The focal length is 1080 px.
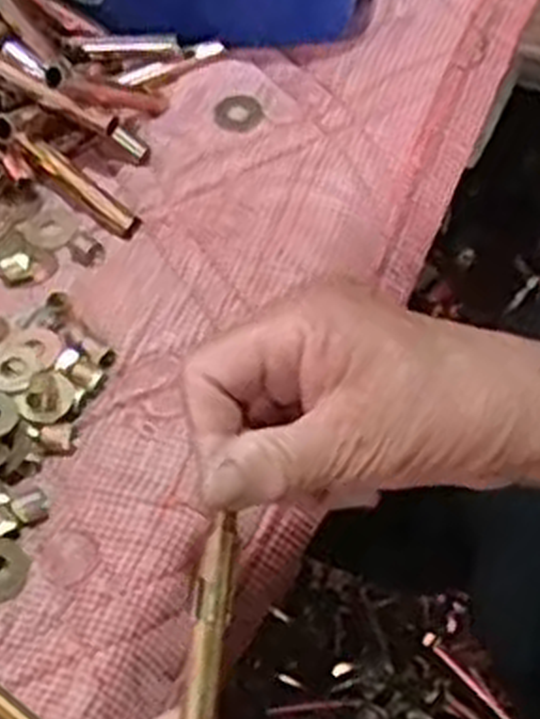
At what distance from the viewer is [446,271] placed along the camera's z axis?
3.947 feet

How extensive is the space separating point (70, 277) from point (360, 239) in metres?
0.14

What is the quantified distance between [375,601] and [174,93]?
17.39 inches

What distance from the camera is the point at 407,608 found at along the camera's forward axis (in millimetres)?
849

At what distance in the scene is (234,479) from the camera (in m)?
0.32

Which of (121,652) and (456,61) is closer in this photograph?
(121,652)

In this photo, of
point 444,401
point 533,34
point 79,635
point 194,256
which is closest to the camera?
point 444,401

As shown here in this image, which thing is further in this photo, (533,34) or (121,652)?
(533,34)

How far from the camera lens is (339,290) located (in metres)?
0.35

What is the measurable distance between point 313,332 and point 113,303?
0.17 meters

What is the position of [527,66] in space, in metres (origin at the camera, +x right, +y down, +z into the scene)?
(0.193, -0.217, 0.859)

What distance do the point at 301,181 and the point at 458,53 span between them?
0.13 metres

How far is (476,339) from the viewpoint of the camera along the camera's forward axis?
0.35m

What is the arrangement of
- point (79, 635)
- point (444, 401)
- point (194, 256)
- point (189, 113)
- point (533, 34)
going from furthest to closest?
point (533, 34) → point (189, 113) → point (194, 256) → point (79, 635) → point (444, 401)

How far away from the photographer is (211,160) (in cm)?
55.3

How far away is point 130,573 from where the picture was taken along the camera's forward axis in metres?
0.41

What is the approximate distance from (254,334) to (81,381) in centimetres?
13.9

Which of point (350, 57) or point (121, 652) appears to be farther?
point (350, 57)

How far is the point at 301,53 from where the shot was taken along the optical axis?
23.67 inches

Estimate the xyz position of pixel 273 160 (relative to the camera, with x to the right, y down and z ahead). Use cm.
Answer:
(0.1, -9.6, 55.1)

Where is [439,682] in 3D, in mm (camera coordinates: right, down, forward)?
(121, 231, 758)

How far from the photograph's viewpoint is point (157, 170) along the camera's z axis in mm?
551

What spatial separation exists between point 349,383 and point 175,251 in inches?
7.92
